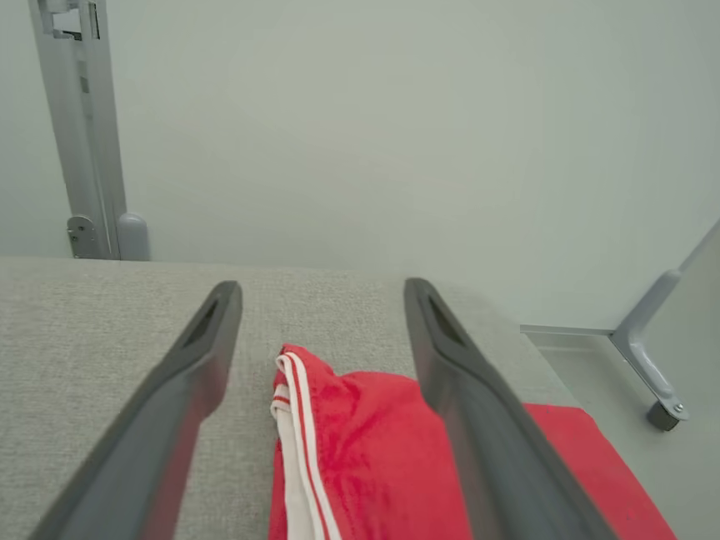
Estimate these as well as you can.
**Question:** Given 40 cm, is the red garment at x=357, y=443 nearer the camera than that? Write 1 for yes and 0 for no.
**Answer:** 1

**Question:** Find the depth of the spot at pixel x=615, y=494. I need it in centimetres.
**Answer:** Depth: 23 cm.

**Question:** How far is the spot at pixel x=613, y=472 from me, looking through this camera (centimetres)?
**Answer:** The camera is 24 cm from the spot at pixel x=613, y=472.

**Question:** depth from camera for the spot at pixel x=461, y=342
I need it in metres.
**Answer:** About 0.09 m from the camera.

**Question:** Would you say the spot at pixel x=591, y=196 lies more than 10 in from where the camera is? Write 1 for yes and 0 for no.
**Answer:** 1

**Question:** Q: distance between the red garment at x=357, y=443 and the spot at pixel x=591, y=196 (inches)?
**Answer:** Just about 26 in.

